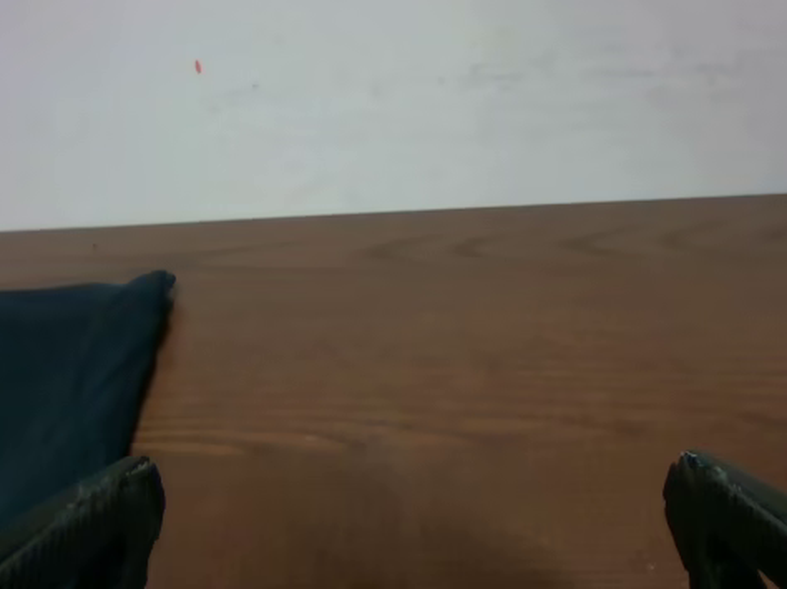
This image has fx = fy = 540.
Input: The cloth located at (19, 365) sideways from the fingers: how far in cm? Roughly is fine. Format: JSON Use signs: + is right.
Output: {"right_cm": -28}
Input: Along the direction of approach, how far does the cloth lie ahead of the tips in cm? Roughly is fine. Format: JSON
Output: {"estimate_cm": 24}
